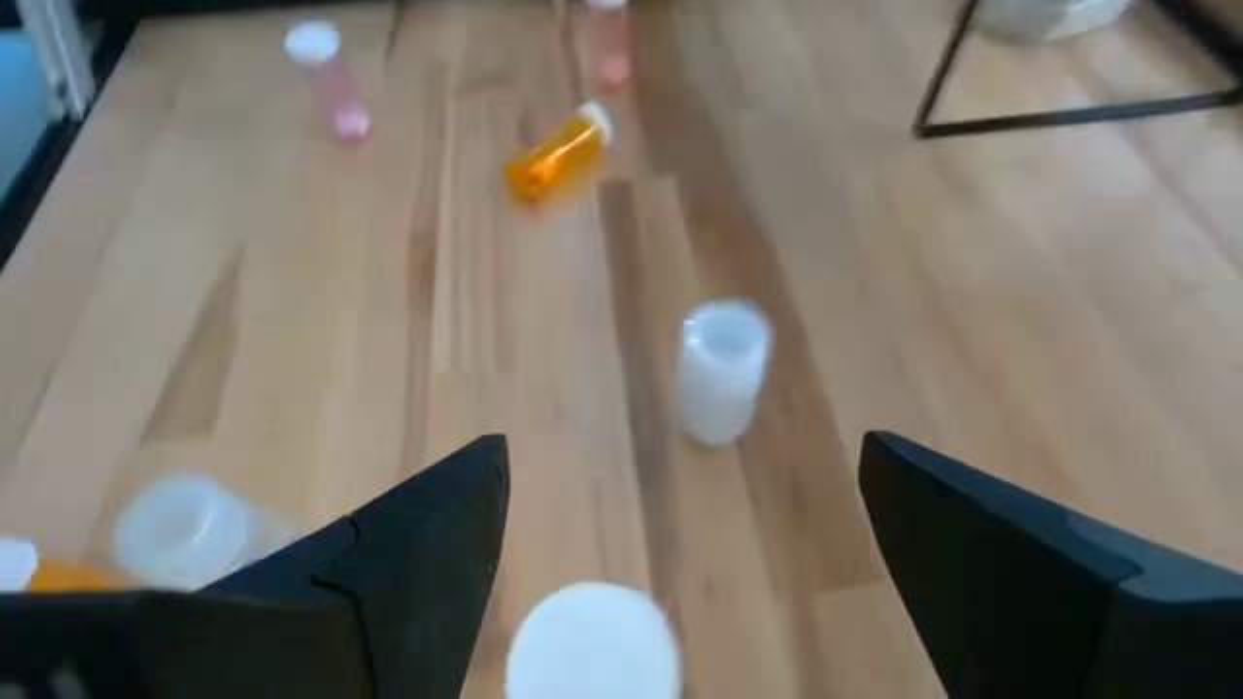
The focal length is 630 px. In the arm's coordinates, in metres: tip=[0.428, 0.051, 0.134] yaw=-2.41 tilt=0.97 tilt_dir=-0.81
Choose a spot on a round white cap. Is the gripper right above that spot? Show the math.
Round white cap: pixel (593, 651)
Going straight down, the gripper lands at: (678, 628)
Offset right in the picture: about -0.023 m
Offset up in the picture: about -0.018 m
Picture right, in the arm's axes = (cos(yaw), sin(yaw)) = (cos(-2.41), sin(-2.41)) = (-0.744, -0.668)
Picture up, in the arm's axes = (-sin(yaw), cos(yaw)) = (0.668, -0.744)
Move = offset right * picture right + offset up * picture up = -0.023 * (-0.744, -0.668) + (-0.018) * (0.668, -0.744) = (0.005, 0.029) m
Goal = tip + move = (0.428, 0.051) + (0.005, 0.029) = (0.433, 0.080) m
Length of the move = sqrt(0.005^2 + 0.029^2) = 0.029 m
Lined up (within 0.02 m)? 0.029 >= 0.02, so no
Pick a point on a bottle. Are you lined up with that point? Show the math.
Bottle: pixel (564, 156)
Going straight down, the gripper lands at: (678, 628)
Offset right in the picture: about -0.053 m
Offset up in the picture: about 0.237 m
Picture right, in the arm's axes = (cos(yaw), sin(yaw)) = (cos(-2.41), sin(-2.41)) = (-0.744, -0.668)
Picture up, in the arm's axes = (-sin(yaw), cos(yaw)) = (0.668, -0.744)
Move = offset right * picture right + offset up * picture up = -0.053 * (-0.744, -0.668) + 0.237 * (0.668, -0.744) = (0.198, -0.141) m
Goal = tip + move = (0.428, 0.051) + (0.198, -0.141) = (0.626, -0.090) m
Length of the move = sqrt(0.198^2 + (-0.141)^2) = 0.243 m
Lined up (within 0.02 m)? 0.243 >= 0.02, so no
